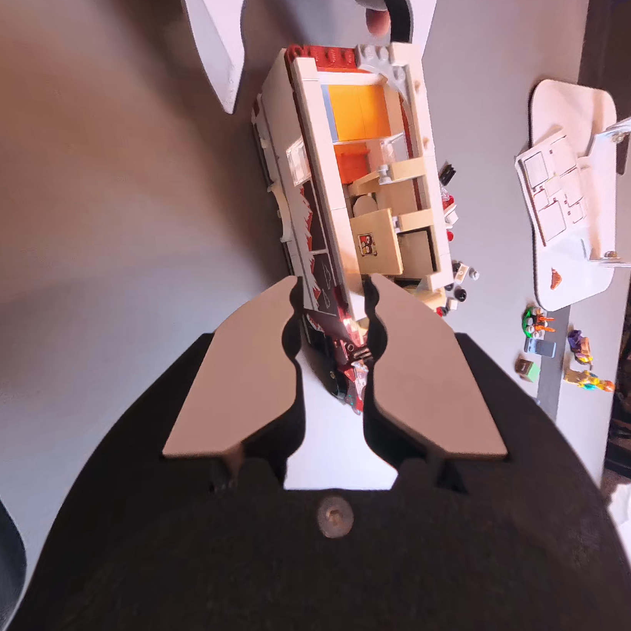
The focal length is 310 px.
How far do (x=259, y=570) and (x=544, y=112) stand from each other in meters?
0.396

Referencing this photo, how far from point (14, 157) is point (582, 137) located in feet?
1.515

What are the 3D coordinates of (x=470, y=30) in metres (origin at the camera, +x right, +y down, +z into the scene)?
(0.125, -0.229, 0.227)

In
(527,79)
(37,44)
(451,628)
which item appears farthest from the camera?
(527,79)

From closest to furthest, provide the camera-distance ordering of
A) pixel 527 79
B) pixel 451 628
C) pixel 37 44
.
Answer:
1. pixel 451 628
2. pixel 37 44
3. pixel 527 79

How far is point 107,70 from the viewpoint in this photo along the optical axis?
143 mm

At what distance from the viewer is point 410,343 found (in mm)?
89

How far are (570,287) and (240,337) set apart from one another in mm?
386

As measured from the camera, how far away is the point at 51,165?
0.140m

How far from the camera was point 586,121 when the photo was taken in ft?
0.991

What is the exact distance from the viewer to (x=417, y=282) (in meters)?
0.160

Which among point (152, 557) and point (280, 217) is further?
point (280, 217)

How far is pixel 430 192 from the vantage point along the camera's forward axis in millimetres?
143

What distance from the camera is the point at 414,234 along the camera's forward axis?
6.06 inches

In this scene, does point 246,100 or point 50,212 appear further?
point 246,100

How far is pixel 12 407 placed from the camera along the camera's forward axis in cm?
14.7

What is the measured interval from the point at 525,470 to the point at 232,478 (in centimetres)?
5.9

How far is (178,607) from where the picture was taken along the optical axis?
0.145ft

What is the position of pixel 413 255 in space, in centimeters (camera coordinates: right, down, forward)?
(5.2, -3.2, 15.8)

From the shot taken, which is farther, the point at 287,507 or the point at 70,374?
the point at 70,374

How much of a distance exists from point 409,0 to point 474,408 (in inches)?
6.76

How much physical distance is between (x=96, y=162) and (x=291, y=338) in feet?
0.426

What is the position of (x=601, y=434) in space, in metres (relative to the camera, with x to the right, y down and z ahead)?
(0.393, 0.162, 0.407)
